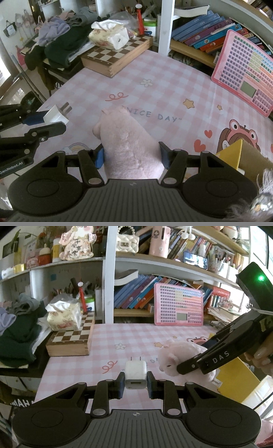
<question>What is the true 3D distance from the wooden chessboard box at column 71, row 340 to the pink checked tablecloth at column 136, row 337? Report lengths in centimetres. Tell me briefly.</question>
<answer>Estimated: 24.8 centimeters.</answer>
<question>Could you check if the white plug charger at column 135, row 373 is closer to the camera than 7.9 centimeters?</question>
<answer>no</answer>
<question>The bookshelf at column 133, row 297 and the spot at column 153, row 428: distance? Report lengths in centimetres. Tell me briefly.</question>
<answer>roughly 64.3 centimeters</answer>
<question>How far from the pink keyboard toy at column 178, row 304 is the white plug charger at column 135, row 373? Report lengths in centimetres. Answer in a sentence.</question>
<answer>That's roughly 58.1 centimeters.</answer>
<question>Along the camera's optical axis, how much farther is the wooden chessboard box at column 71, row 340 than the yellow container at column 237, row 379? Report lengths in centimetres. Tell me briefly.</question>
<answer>Roughly 12.0 centimeters farther from the camera.</answer>
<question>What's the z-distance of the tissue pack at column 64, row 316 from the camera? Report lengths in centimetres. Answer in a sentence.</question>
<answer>It's about 36.6 centimeters away.</answer>
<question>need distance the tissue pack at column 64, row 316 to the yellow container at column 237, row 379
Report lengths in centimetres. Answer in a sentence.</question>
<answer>It comes to 54.2 centimeters.</answer>
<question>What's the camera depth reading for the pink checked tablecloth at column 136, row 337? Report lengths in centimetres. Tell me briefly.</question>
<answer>Around 50.3 centimeters.</answer>
